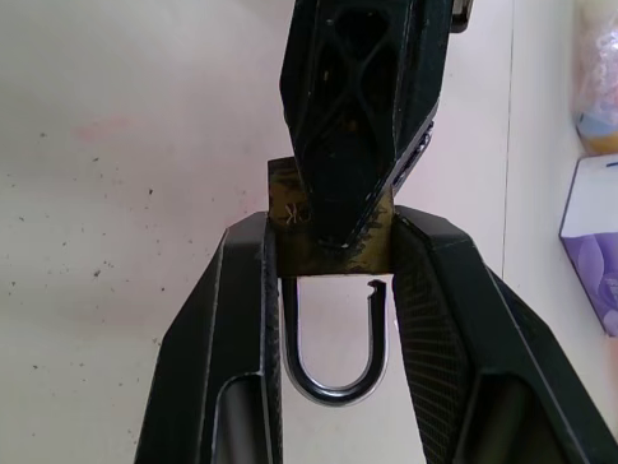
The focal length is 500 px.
depth from camera for the brass padlock seen at 286,213
[centimeters]
=> Approximately 9.4 cm.
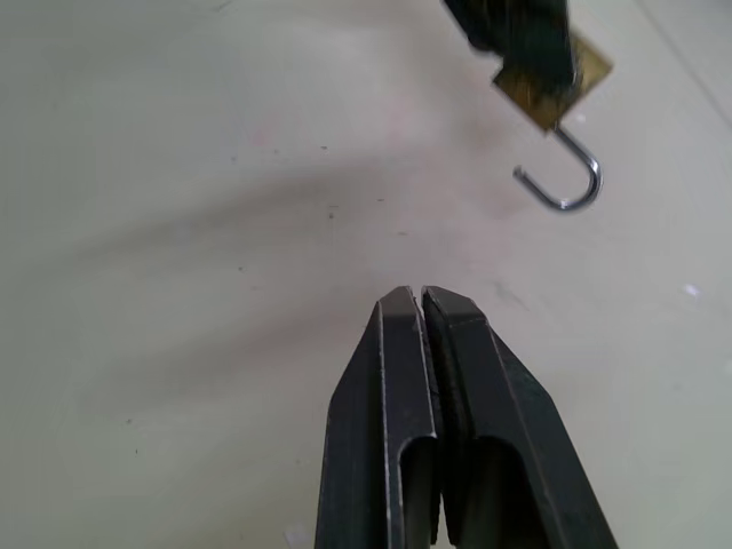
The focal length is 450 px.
depth from camera for point 167,255
[centimeters]
=> Approximately 13.5 cm.
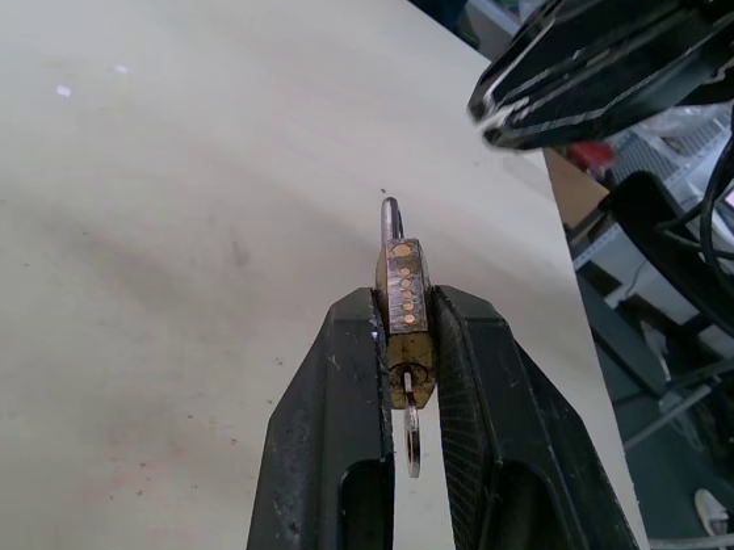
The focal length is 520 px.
depth from camera for point 159,209
[centimeters]
=> Approximately 17.6 cm.
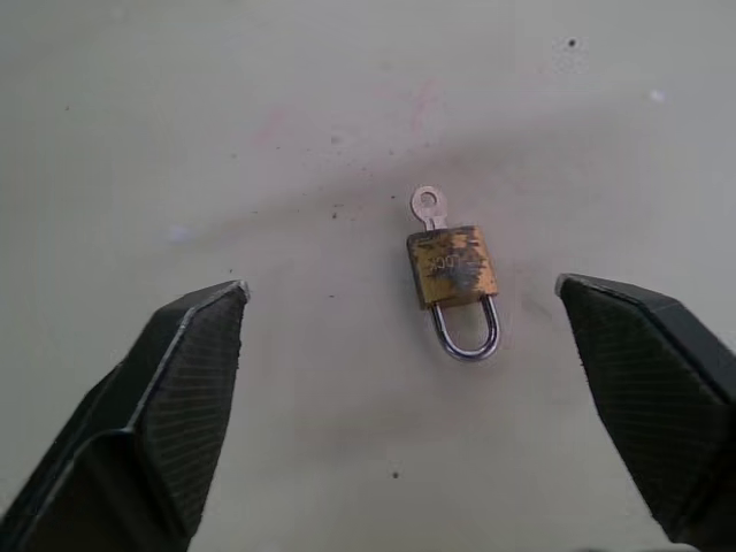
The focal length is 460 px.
depth from camera for the small silvery key seen at 428,206
[centimeters]
=> Approximately 15.0 cm.
